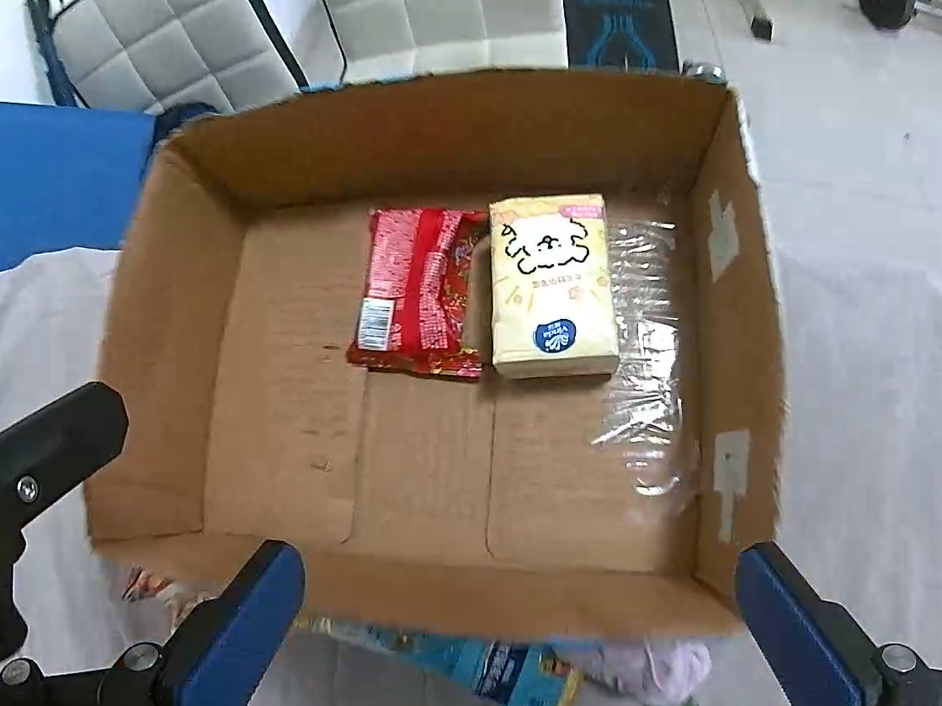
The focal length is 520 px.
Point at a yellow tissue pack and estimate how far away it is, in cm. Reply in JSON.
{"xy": [553, 284], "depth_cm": 24.1}
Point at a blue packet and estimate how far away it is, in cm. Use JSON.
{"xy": [498, 667], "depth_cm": 25.4}
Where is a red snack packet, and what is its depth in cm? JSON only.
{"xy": [416, 305], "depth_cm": 27.9}
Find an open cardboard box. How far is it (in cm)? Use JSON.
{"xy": [751, 331], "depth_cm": 20.3}
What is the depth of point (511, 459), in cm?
27.9
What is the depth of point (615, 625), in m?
0.181
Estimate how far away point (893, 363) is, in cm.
27.5
